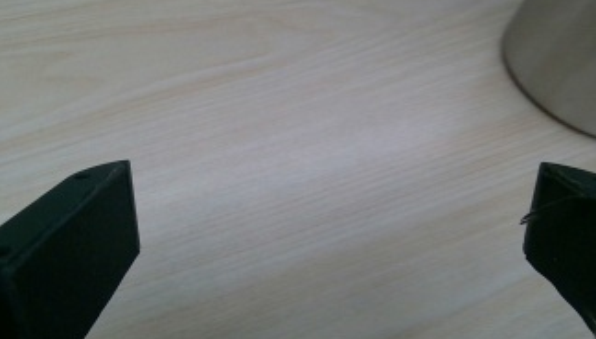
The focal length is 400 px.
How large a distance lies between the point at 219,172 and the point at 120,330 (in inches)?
2.35

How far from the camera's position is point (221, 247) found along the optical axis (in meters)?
0.133

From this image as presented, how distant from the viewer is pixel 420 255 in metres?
0.136

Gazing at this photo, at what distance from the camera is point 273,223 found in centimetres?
13.9

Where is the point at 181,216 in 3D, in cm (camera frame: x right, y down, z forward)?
(-4.0, 1.6, 13.8)

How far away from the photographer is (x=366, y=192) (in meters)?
0.147

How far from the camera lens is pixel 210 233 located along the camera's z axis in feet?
0.445

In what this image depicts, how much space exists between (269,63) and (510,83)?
0.109 m

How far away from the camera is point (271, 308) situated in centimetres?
12.4

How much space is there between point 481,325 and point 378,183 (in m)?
0.056

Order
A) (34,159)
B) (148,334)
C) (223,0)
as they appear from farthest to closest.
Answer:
(223,0) → (34,159) → (148,334)

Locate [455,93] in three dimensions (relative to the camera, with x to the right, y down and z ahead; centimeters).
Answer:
(6.9, -3.3, 17.3)

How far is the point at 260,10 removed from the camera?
19.4cm

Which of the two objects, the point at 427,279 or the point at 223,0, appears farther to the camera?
the point at 223,0

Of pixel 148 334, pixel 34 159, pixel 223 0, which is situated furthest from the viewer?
pixel 223 0

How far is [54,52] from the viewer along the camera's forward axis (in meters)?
0.173

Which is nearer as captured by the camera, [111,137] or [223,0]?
[111,137]

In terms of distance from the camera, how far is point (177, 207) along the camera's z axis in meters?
0.140

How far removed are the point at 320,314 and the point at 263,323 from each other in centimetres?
1.8

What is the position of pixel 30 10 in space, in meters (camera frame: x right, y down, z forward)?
(-0.129, -0.076, 0.186)

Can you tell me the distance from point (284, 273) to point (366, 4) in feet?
0.469

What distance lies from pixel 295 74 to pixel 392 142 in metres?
0.052

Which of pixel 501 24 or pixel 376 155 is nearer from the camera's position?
pixel 376 155
